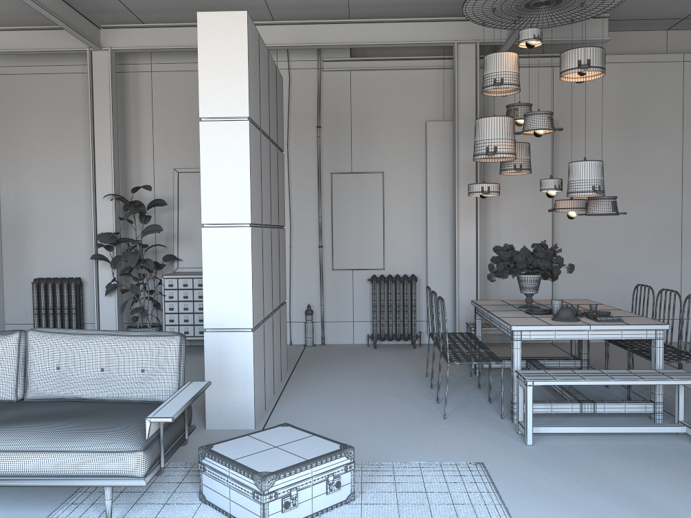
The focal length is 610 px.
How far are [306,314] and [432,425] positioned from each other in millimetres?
3695

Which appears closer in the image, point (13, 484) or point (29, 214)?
point (13, 484)

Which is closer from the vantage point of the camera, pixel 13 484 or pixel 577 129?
pixel 13 484

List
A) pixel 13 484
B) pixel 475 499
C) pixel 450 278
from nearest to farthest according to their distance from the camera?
pixel 13 484, pixel 475 499, pixel 450 278

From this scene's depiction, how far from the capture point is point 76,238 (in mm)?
8445

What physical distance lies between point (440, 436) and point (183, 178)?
5.35m

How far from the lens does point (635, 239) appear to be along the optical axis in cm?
821

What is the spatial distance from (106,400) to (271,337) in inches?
81.4

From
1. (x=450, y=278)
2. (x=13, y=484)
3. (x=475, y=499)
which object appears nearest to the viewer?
(x=13, y=484)

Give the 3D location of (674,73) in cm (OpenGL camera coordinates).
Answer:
(439, 248, -810)

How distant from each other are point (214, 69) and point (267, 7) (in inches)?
129

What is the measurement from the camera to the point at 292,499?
3.17 m

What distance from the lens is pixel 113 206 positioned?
303 inches

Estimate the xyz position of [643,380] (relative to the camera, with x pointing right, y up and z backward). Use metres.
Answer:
(2.11, -0.86, -4.30)

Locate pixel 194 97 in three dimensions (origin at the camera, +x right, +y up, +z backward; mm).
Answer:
(-2055, 2209, -8305)

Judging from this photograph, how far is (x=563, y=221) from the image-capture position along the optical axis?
27.0 ft

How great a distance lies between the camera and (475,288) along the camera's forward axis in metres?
7.68

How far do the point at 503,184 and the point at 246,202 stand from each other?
4.44m

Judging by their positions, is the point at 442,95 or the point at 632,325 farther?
the point at 442,95

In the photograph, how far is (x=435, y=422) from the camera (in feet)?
16.1

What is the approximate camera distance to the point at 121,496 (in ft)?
11.8

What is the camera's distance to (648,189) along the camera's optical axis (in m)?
8.18

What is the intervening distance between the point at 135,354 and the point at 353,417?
200 centimetres
